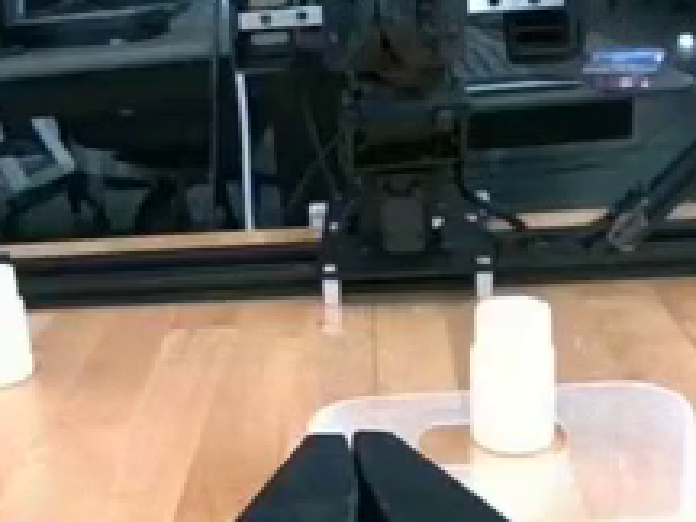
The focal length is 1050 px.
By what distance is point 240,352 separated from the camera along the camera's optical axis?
2.213ft

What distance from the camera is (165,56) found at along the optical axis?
1081 mm

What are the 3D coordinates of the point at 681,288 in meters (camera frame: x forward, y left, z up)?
(0.745, -0.224, -0.020)

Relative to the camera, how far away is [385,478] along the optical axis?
0.091m

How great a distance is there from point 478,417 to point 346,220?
29.0cm

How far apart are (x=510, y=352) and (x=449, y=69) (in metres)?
0.191

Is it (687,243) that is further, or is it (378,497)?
(687,243)

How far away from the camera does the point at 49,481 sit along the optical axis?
0.523 m

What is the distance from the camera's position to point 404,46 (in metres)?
0.601

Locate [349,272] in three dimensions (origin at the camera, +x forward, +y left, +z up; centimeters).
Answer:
(74.2, 0.2, -0.9)

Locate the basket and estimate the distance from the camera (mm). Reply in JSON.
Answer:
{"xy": [639, 443], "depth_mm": 460}

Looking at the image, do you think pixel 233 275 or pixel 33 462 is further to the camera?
pixel 233 275

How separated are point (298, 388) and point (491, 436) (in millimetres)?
143

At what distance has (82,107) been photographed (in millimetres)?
1096

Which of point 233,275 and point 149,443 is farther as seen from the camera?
point 233,275

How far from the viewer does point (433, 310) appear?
0.726 metres

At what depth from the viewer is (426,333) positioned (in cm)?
68.6

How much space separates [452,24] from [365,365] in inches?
8.10
